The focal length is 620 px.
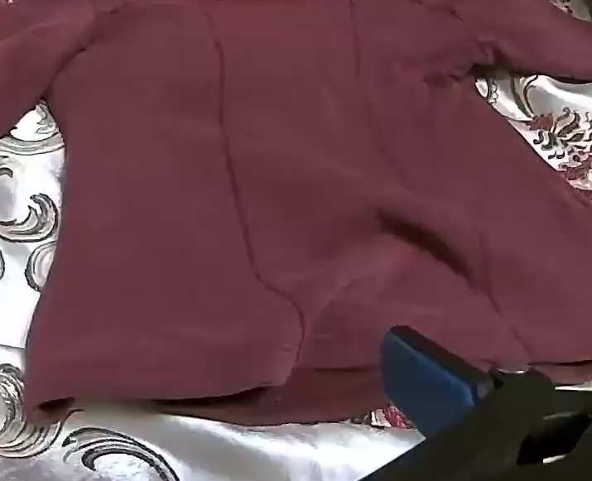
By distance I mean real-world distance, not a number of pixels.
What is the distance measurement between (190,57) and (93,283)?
23.6cm

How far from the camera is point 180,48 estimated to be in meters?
0.46

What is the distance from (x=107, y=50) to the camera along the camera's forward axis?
0.46m

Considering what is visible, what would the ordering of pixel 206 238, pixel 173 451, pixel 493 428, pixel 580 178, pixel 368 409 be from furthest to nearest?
pixel 580 178, pixel 206 238, pixel 368 409, pixel 173 451, pixel 493 428

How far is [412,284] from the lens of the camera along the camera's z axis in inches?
12.82

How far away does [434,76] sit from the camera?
49.5cm

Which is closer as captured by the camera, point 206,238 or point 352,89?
point 206,238

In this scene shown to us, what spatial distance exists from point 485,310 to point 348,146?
0.493ft

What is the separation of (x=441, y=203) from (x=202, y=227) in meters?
0.14

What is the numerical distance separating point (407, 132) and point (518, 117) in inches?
5.31

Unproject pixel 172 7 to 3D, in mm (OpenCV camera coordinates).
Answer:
(-103, -201, 507)

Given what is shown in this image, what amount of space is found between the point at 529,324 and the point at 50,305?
9.31 inches

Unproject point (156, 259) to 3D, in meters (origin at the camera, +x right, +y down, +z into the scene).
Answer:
(-0.071, 0.010, 0.316)

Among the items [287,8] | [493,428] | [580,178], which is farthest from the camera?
[287,8]

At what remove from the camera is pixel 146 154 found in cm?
38.2

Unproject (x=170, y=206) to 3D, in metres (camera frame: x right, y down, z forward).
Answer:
(-0.072, -0.019, 0.351)

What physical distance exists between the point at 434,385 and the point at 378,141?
1.042ft

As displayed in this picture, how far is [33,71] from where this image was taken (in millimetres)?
419

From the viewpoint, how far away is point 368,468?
22.9 centimetres

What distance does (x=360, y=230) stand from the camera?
34.8 centimetres

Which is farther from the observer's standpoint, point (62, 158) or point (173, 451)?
point (62, 158)

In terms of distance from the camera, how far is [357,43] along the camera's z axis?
506 mm

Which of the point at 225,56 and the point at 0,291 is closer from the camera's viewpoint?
the point at 0,291
